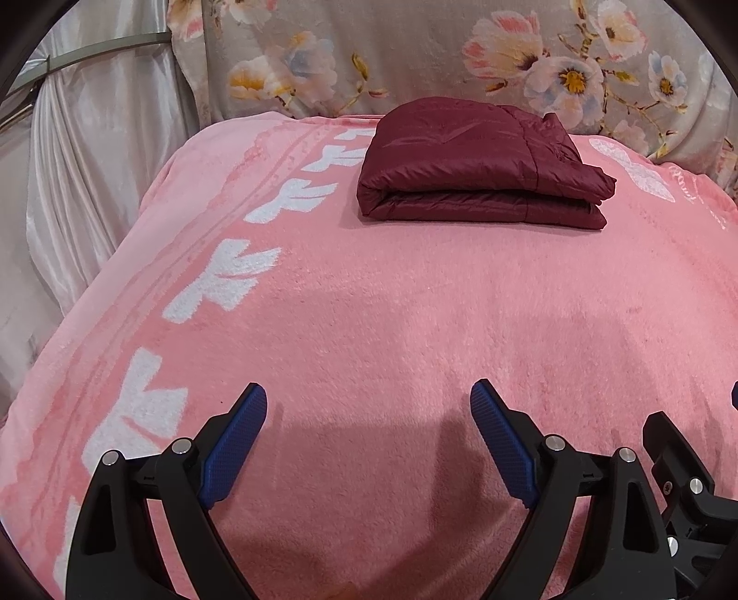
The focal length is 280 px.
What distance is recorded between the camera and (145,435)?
126mm

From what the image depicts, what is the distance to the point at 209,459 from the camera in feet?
0.210

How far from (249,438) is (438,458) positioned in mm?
80

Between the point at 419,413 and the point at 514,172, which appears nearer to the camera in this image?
the point at 419,413

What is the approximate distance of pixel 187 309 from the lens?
0.677 feet

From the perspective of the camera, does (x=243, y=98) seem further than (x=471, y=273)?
Yes

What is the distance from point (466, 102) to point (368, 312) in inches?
14.23

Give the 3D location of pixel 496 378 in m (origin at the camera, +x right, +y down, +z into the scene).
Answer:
(0.065, 0.036, 0.134)

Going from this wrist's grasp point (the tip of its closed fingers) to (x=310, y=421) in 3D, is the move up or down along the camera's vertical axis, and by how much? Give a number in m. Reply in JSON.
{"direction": "down", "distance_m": 0.021}

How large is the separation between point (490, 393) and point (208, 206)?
1.509 feet

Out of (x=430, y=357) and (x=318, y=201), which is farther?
(x=318, y=201)

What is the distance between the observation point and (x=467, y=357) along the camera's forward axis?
14.6 cm

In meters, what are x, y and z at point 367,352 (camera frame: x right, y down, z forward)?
(-0.002, 0.024, 0.158)

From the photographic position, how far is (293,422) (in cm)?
13.3

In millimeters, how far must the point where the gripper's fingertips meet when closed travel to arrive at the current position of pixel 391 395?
15

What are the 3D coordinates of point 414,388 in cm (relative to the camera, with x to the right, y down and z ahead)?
(2.2, 4.0, 13.9)

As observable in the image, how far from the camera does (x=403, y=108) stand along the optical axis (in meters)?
0.350

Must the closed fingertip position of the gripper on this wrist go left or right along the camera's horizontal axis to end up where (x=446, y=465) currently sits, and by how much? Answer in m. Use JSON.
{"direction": "right", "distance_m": 0.034}

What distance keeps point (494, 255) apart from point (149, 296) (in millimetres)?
329

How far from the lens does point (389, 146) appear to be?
0.832 feet

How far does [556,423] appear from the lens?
0.110 m

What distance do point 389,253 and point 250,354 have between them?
12.7cm

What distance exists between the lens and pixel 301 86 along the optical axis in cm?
50.7

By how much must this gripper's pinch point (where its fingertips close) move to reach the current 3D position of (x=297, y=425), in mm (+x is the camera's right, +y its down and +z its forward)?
(-36, 23, 1)

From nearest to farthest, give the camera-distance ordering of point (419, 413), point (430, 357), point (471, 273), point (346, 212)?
point (419, 413)
point (430, 357)
point (471, 273)
point (346, 212)

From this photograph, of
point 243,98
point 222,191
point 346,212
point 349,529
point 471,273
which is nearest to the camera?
point 349,529

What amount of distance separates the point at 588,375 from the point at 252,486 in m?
0.184
